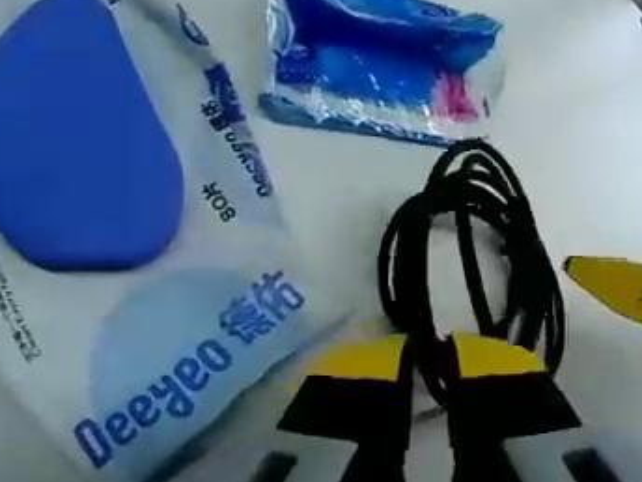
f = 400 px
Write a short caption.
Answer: A gripper reaches a coiled black cable beside two packets on a white surface.
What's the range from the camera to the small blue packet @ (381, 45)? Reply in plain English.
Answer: 17.5cm, roughly.
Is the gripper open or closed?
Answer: Slightly open
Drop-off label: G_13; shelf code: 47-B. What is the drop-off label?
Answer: The drop-off label is G_13.
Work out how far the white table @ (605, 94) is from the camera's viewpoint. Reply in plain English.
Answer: That's 33.9cm.
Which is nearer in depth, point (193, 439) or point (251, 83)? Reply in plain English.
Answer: Point (193, 439), by the look of it.
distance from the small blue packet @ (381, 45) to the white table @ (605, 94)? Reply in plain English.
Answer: approx 34.3cm
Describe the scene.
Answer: A gripper with yellow-tipped black jaws is at a coiled black cable on a white surface. To the left is a large white Deeyeo pack with a blue lid, and a shiny blue packet with a pink patch lies at the top. Part of a yellow object shows at the right edge.
